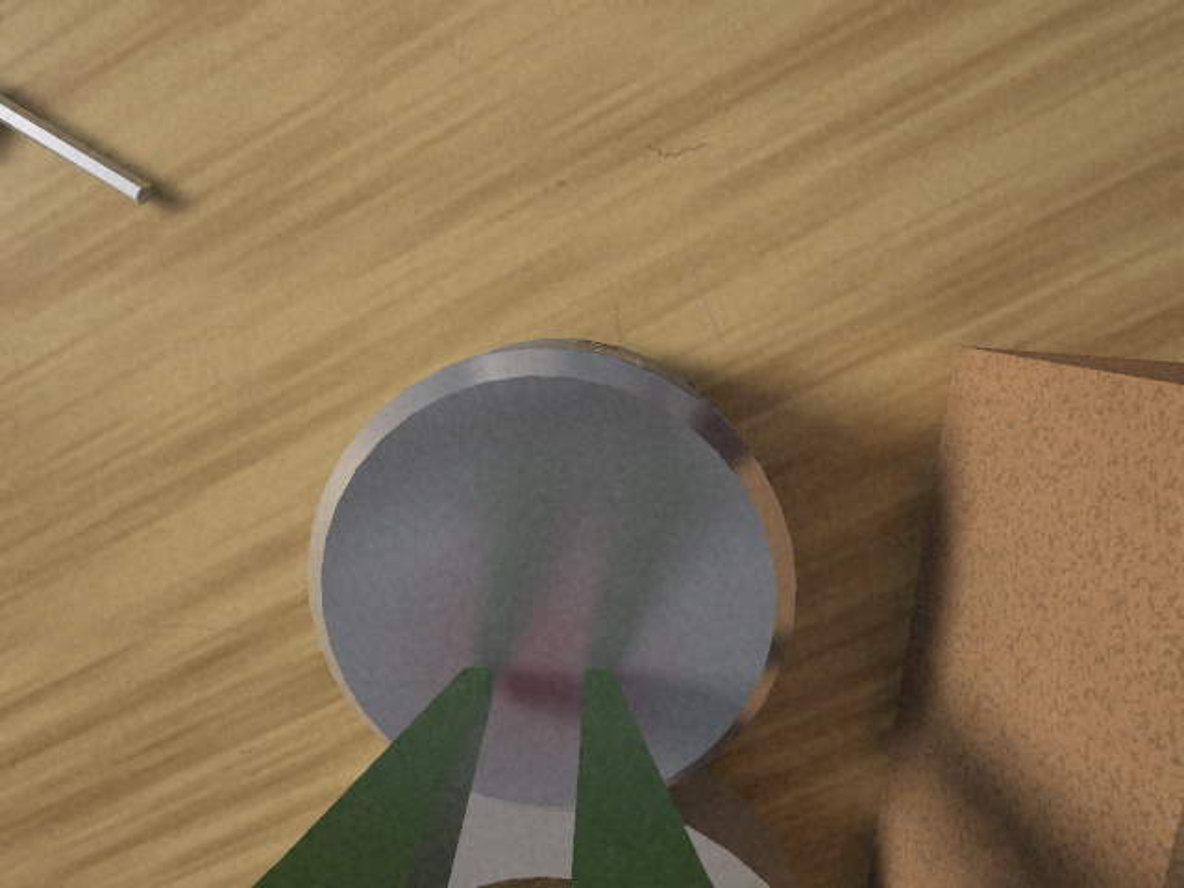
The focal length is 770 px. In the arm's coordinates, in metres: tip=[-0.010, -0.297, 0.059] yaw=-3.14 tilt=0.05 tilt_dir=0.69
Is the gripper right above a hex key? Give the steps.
Hex key: pixel (74, 152)
Spot straight below the gripper: (540, 677)
Gap right in the picture ≈ -0.096 m
Gap up in the picture ≈ 0.089 m
Picture right, in the arm's axes = (cos(yaw), sin(yaw)) = (cos(-3.14), sin(-3.14)) = (-1.000, -0.002)
Picture up, in the arm's axes = (-sin(yaw), cos(yaw)) = (0.002, -1.000)
Move = gap right × picture right + gap up × picture up = -0.096 × (-1.000, -0.002) + 0.089 × (0.002, -1.000) = (0.096, -0.089) m
New position = tip + move = (-0.010, -0.297) + (0.096, -0.089) = (0.086, -0.386) m
Distance to move = √(0.096² + (-0.089)²) = 0.131 m
Lined up (within 0.02 m)? 0.131 ≥ 0.02, so no
